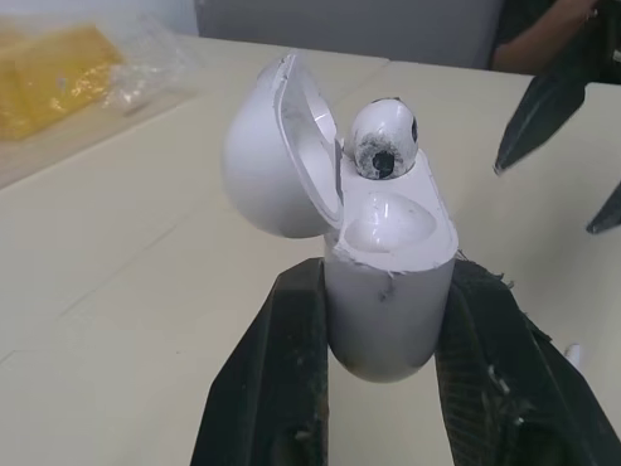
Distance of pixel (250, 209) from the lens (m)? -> Looking through the camera, pixel (250, 209) is about 0.077 m away.
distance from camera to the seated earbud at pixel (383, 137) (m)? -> From the viewpoint of this photo, the seated earbud at pixel (383, 137) is 0.083 m away.
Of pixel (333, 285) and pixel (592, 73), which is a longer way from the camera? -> When pixel (333, 285) and pixel (592, 73) are compared by camera distance, the farther is pixel (592, 73).
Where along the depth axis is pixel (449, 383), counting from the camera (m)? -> Pixel (449, 383) is at a depth of 0.074 m.
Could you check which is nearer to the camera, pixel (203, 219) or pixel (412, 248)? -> Between pixel (412, 248) and pixel (203, 219), the nearer to the camera turns out to be pixel (412, 248).
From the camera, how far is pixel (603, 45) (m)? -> The z-distance from the camera to pixel (603, 45) is 0.182 m.
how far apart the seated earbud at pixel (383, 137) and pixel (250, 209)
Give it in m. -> The seated earbud at pixel (383, 137) and pixel (250, 209) sit about 0.026 m from each other.
